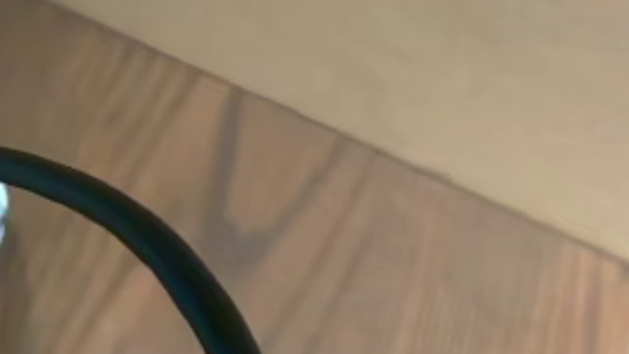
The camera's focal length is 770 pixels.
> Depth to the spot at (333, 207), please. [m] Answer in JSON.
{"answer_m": 0.411}
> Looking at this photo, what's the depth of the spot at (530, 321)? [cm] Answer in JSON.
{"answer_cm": 42.5}
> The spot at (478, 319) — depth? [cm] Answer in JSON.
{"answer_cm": 41.6}
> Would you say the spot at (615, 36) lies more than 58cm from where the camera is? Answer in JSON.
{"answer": false}
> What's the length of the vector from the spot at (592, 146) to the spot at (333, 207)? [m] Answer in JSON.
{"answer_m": 0.132}
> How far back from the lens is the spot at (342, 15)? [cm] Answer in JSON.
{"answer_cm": 33.0}
